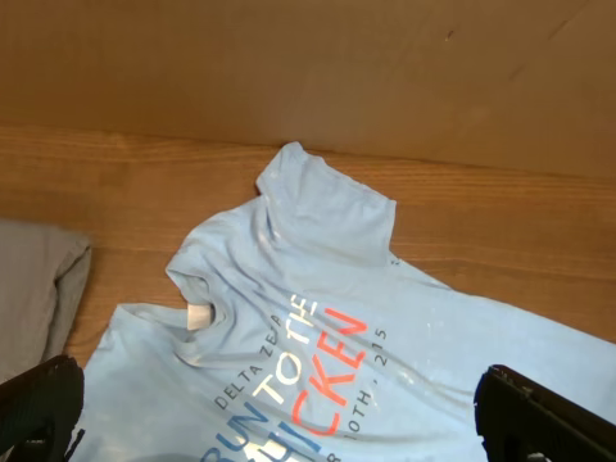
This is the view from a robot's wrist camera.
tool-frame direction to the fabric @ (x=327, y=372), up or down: Down.
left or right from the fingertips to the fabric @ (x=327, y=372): Right.
